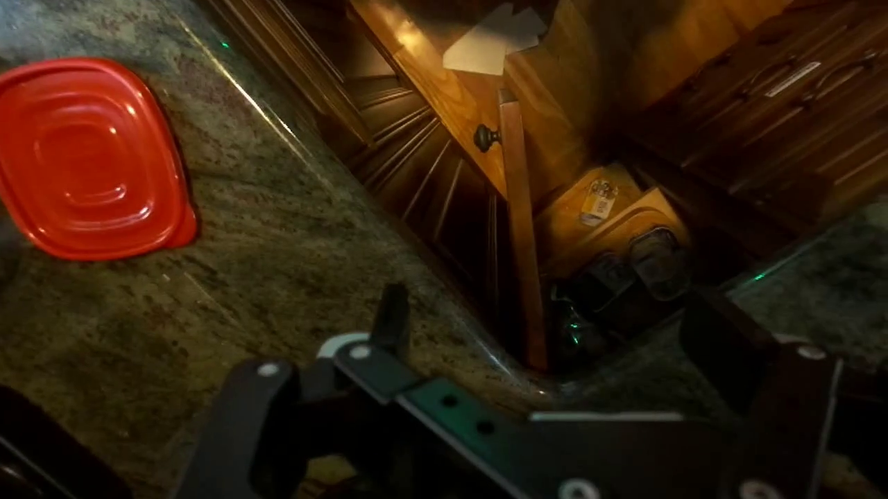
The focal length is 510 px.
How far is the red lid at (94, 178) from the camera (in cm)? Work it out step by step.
True size ~ 15.6 cm
Edge pixels: (69, 58), (111, 259)
Apparent size = sqrt((111 - 69)**2 + (259 - 58)**2) = 205 px
Distance from the camera = focal length * true size / apparent size = 510 * 15.6 / 205 = 38.8 cm
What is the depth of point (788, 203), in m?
0.523
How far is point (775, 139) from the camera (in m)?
0.656
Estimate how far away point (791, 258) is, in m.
0.397
